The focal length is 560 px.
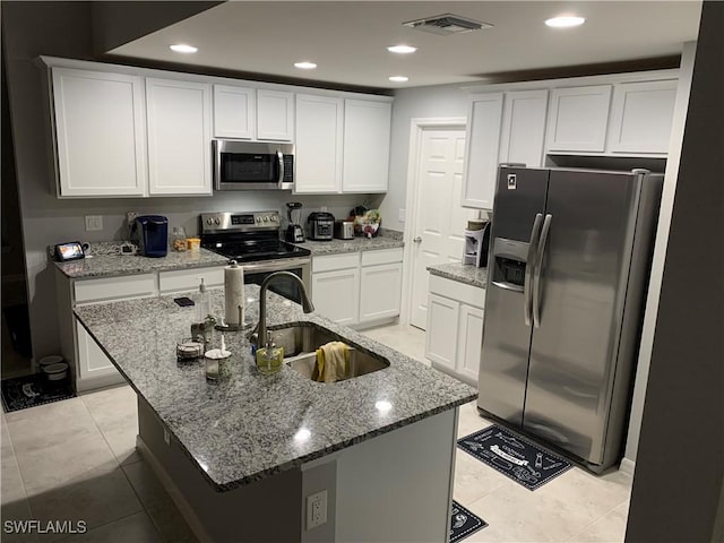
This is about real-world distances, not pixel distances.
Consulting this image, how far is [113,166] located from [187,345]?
7.52 feet

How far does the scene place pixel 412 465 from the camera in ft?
6.87

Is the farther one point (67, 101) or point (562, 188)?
point (67, 101)

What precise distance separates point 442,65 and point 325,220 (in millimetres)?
2084

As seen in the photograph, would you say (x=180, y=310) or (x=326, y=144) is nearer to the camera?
(x=180, y=310)

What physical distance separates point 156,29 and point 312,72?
63.3 inches

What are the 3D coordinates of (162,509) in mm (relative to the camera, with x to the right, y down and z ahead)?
(-987, 1178, 2779)

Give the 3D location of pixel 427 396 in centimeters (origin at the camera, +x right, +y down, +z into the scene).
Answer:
(23, 45, 202)

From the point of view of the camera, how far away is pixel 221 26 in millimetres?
2658

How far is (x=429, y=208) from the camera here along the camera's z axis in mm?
5363

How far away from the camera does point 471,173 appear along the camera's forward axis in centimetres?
429

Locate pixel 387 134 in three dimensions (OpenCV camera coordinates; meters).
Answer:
(0.25, -1.35, 5.52)

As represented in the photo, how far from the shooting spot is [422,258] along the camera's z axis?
5.50m

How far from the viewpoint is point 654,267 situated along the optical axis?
9.64ft

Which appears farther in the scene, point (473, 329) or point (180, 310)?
point (473, 329)

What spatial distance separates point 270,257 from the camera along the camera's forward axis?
4602 millimetres

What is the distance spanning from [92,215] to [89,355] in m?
1.09

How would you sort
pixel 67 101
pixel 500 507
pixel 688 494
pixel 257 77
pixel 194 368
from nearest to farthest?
pixel 688 494 → pixel 194 368 → pixel 500 507 → pixel 67 101 → pixel 257 77

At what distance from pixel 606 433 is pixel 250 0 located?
286 centimetres

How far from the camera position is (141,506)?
2801 mm

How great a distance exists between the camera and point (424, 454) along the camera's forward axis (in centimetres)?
212

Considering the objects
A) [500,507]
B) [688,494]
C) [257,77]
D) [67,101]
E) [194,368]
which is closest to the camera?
[688,494]

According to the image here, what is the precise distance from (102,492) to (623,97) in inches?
142
